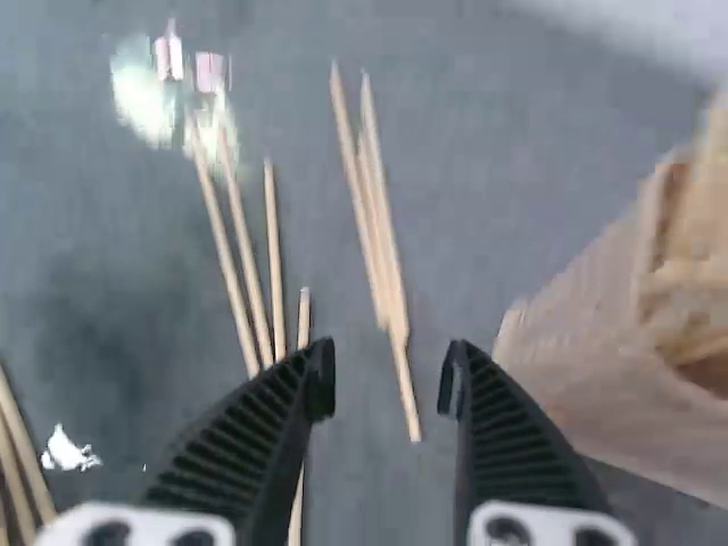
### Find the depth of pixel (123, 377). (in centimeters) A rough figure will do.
28 centimeters.

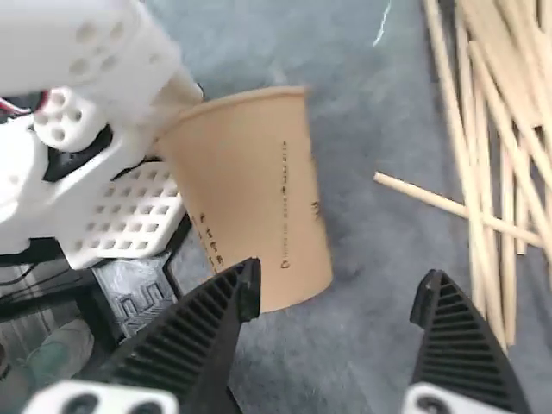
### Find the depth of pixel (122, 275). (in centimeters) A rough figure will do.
22 centimeters.

